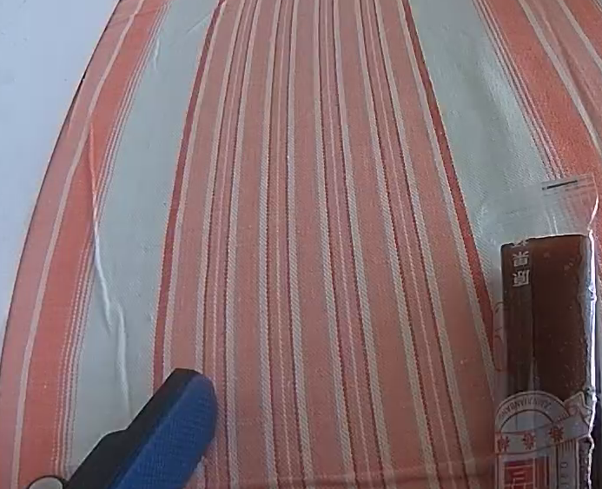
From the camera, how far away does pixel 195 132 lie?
17.3 centimetres

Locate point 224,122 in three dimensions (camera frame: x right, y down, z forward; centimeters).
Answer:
(-2.6, -4.0, 17.3)

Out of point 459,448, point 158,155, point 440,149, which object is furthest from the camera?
point 158,155

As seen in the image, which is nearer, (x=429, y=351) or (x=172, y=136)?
(x=429, y=351)

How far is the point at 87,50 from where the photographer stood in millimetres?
215

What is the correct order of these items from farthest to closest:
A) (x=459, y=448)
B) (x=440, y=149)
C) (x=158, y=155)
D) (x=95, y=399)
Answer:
(x=158, y=155) > (x=440, y=149) > (x=95, y=399) > (x=459, y=448)

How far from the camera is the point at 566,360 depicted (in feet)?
0.303

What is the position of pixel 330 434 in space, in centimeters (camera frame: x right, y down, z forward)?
(0.5, 4.1, 11.0)

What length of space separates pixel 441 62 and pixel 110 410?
147 millimetres

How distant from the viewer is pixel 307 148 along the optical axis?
0.518 feet

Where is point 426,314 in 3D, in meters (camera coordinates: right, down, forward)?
(0.029, 0.016, 0.121)

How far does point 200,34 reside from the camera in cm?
20.9

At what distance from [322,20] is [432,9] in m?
0.043

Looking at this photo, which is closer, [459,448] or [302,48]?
[459,448]

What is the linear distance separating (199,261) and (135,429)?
0.059 m

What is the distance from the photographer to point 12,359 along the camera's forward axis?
140 mm

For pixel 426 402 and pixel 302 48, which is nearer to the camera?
pixel 426 402

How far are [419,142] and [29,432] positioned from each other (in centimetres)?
13.8

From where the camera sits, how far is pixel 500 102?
15.3cm

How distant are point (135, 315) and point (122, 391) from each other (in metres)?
0.021

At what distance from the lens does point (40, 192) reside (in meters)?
0.176

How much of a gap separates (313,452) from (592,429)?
0.057m

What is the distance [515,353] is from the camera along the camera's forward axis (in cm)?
9.9
